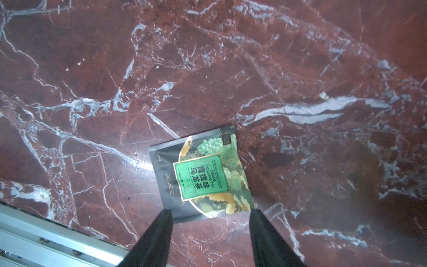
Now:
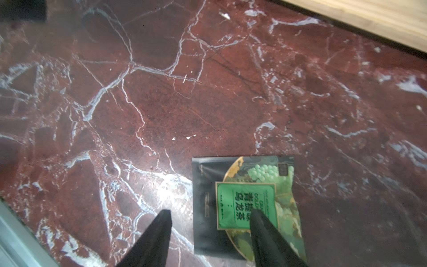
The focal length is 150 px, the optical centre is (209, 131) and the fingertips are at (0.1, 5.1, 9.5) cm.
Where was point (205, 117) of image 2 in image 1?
[87, 39]
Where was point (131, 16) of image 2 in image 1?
out of view
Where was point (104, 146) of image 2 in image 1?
[10, 99]
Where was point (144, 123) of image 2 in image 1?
[38, 65]
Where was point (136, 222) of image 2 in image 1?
[61, 149]
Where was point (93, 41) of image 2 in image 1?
out of view
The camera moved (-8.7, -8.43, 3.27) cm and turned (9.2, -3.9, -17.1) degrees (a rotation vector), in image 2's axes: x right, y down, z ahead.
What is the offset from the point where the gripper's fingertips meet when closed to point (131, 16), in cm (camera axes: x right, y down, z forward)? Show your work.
Same point in image 1: out of view, so can't triangulate
Estimated depth ~ 18.5 cm
Right of the camera ~ -9.6 cm
Down from the camera ~ -13.3 cm
From the fingertips = (right, down, depth) - fingertips = (-9.6, -13.3, 18.5) - (0.1, 5.1, 9.5) = (-9.7, -18.4, 9.0) cm
Would the fingertips close on that exact spot? no
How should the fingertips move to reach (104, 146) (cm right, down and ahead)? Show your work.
Same point in image 1: (10, 99)
Lens distortion: small
Without the rotation = (10, 99) rotated by (-9.2, 3.9, 17.1) degrees = (56, 76)
Parallax in y = 76 - 146 = -70 px
Pixels from centre = 76 - 131 = -55 px
Depth = (focal length * move down - pixels from centre * move ahead) / parallax = (150 * (-8.43) - (-55) * 3.27) / (-70) = (-1264.5 - (-179.85)) / (-70) = -1084.65 / (-70) = 15.5 cm
Right of the camera ~ -11.0 cm
Down from the camera ~ 1.4 cm
From the fingertips = (right, down, depth) - fingertips = (-11.0, 1.4, 15.5) - (0.1, 5.1, 9.5) = (-11.1, -3.7, 6.0) cm
Would the fingertips close on that exact spot? no
